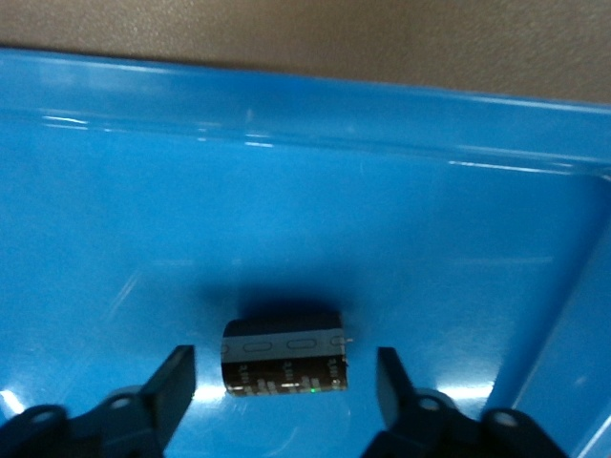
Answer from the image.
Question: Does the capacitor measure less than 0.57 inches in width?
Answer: no

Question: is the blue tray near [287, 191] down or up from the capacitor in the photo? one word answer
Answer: up

